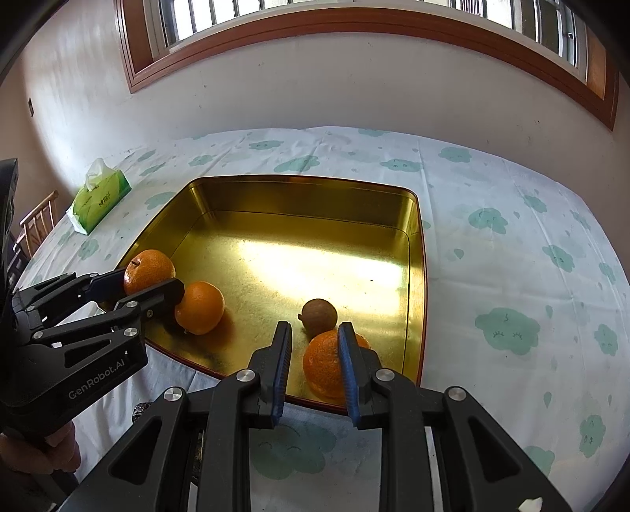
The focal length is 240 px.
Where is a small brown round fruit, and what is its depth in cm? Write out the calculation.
Location: (319, 315)
Edge pixels: (302, 324), (334, 308)
Span in the image = √((334 − 302)² + (324 − 308)²) = 36 px
True span ≈ 2.4 cm
Depth = focal length × true span / span in the image = 240 × 2.4 / 36 = 16.0 cm
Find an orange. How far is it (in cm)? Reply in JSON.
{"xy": [323, 366], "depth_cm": 12.3}
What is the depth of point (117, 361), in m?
0.070
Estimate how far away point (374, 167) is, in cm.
31.5
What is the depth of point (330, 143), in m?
0.372
